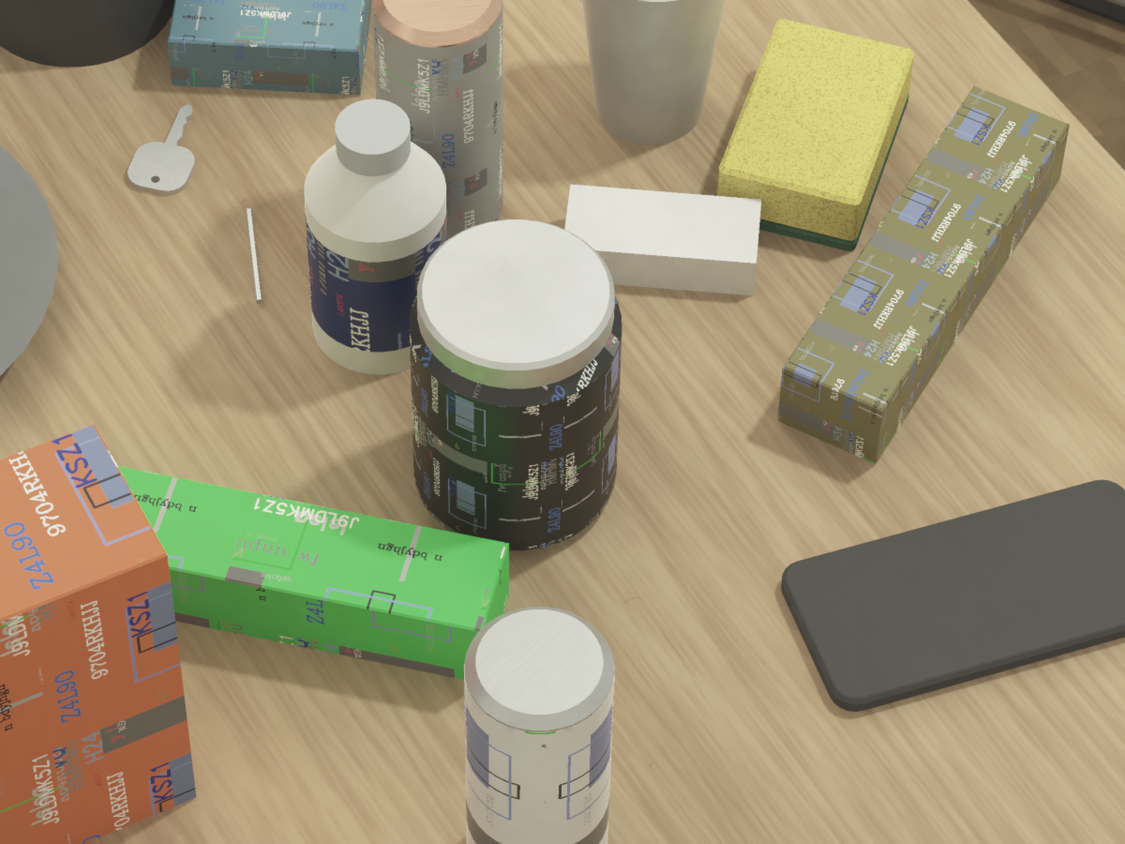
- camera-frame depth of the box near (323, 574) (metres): 1.45
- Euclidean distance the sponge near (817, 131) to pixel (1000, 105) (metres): 0.08
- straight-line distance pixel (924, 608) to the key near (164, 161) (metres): 0.40
